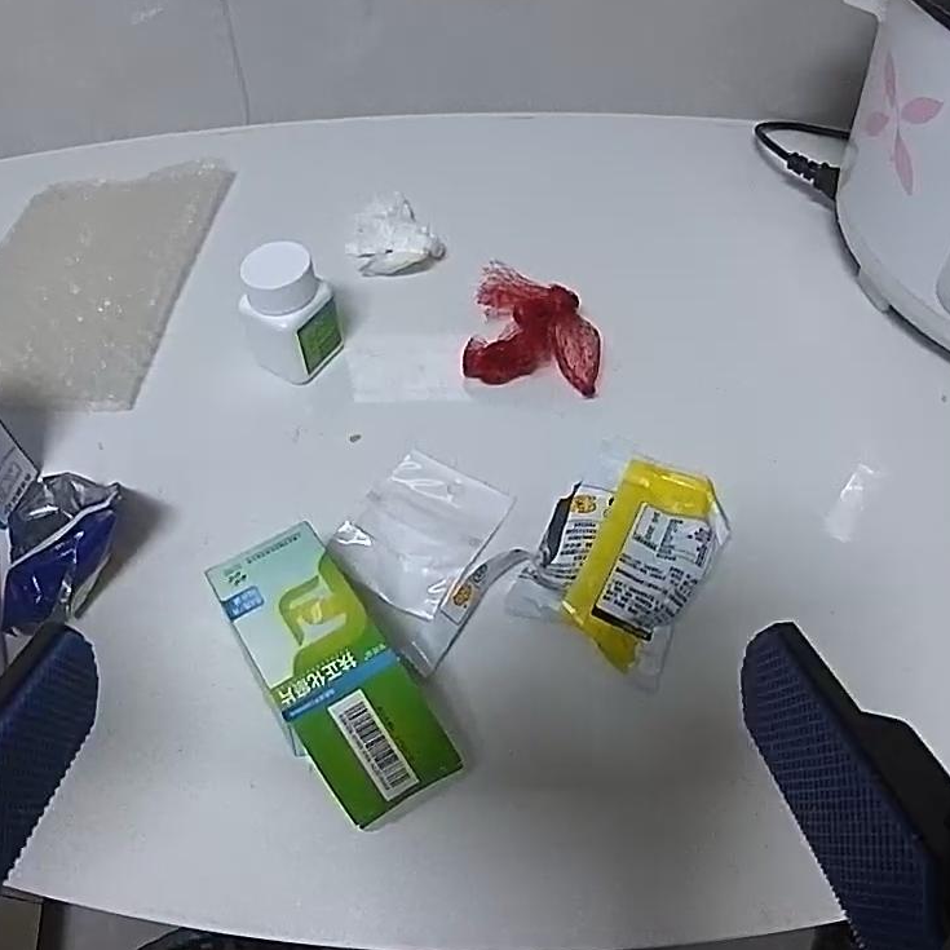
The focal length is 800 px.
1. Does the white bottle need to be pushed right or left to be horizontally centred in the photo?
right
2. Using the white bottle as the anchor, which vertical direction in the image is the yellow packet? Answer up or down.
down
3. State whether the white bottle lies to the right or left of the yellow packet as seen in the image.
left
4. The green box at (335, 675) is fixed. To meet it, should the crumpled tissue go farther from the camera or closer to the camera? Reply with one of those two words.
closer
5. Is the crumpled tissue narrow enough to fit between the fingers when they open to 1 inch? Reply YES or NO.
NO
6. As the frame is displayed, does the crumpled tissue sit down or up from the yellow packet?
up
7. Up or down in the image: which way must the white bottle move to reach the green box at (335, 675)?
down
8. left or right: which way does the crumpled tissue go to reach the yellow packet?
right
